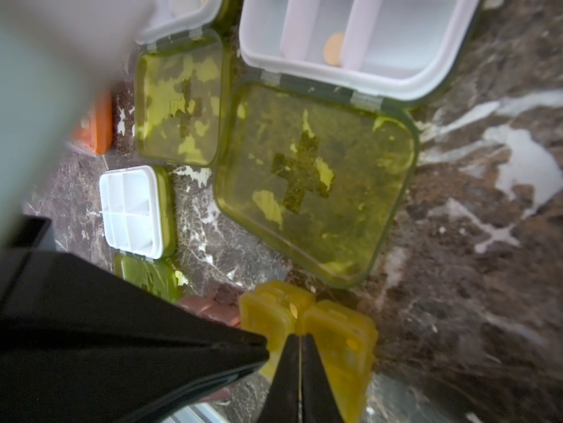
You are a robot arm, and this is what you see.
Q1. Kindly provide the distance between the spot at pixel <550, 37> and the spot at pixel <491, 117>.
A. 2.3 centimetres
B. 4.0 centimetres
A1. A.

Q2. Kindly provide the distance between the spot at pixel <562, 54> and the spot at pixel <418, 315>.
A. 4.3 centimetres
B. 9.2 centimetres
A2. B.

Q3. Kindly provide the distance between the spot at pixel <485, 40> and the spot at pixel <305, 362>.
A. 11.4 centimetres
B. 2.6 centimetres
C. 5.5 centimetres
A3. A.

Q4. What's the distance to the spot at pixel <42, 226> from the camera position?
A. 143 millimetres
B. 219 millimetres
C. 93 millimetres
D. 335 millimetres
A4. C.

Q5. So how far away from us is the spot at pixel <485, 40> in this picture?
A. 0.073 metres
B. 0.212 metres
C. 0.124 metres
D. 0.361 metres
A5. A.

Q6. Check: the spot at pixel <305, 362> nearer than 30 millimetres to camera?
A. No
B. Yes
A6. A.

